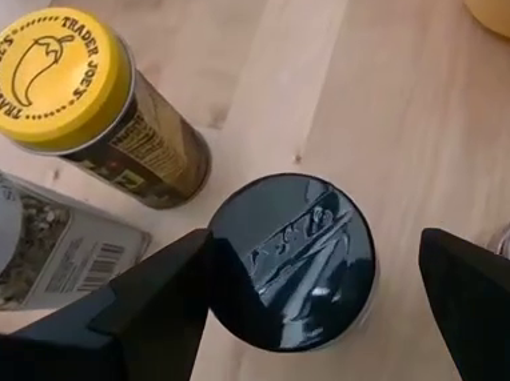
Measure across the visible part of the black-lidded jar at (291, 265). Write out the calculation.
Actual size ~ 4.4 cm
Opposite edges: (291, 173), (291, 351)
Size in the image = 351 - 173 = 178 px
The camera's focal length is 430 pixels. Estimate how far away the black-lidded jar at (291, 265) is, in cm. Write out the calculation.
Depth = focal length * actual size / size in the image = 430 * 4.4 / 178 = 10.6 cm
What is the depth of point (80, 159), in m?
0.145
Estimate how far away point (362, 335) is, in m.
0.202
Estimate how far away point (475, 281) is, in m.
0.080
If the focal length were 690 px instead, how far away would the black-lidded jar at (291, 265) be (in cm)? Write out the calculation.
Depth = focal length * actual size / size in the image = 690 * 4.4 / 178 = 17.1 cm
